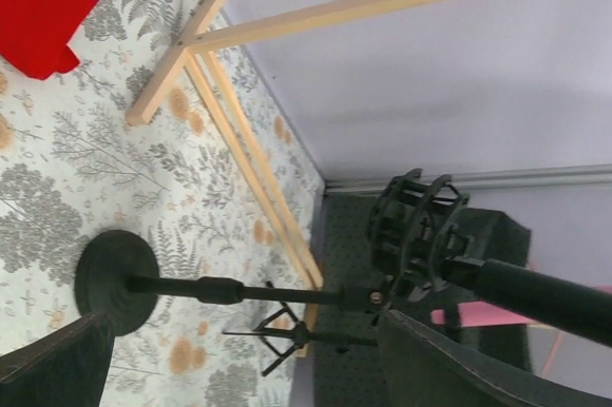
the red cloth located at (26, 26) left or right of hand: left
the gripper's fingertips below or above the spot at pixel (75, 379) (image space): above
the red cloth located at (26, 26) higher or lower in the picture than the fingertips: higher
